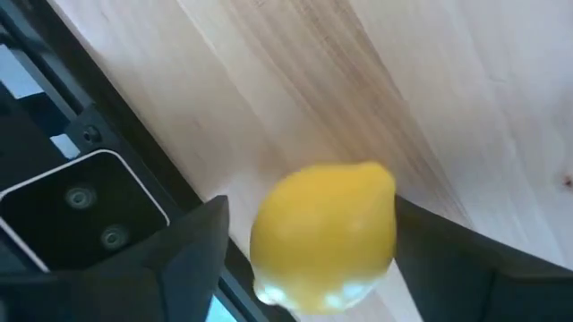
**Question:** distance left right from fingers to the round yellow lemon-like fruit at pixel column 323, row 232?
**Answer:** 0.1 cm to the right

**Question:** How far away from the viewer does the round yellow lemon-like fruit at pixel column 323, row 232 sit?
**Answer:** 9.3 cm

